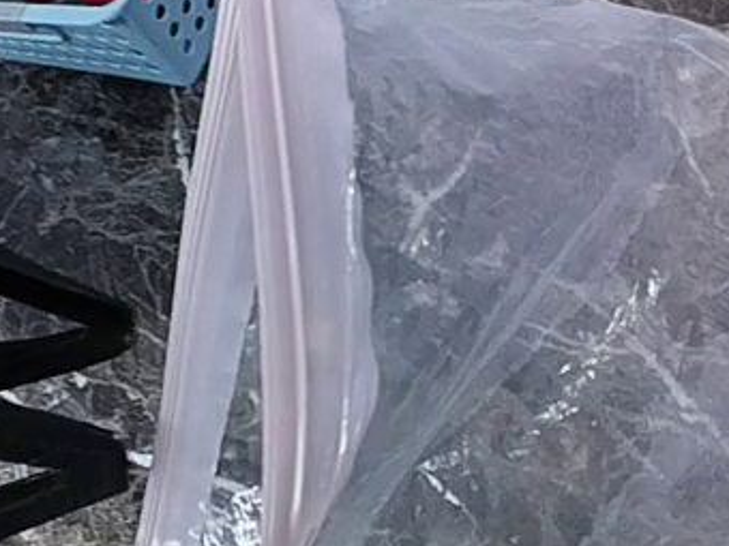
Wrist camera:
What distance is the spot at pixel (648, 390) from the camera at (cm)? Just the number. 27.0
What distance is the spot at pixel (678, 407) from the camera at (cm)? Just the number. 26.4
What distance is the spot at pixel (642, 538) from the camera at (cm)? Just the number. 25.2
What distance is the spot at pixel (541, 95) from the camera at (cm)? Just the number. 32.0
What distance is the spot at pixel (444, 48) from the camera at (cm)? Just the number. 34.0
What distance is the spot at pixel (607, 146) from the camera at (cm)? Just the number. 30.5
